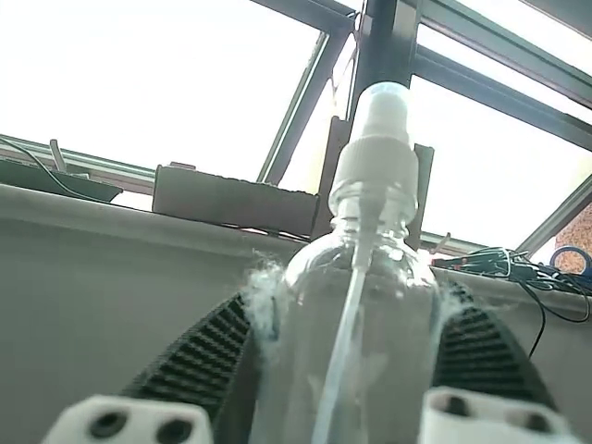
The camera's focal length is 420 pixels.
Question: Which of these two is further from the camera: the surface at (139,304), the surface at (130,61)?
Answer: Farther: the surface at (130,61)

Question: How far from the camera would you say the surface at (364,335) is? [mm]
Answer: It's about 113mm away.

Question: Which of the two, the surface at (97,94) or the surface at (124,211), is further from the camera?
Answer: The farther one is the surface at (97,94).

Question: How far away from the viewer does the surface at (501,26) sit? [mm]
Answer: Maybe 665mm.

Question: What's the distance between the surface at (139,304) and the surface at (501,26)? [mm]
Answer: Best guess: 670mm.

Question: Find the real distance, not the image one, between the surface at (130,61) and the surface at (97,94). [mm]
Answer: 90mm or so.

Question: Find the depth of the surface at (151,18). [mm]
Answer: Somewhere near 692mm.

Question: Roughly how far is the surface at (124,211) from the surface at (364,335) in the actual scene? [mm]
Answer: The distance is about 352mm.

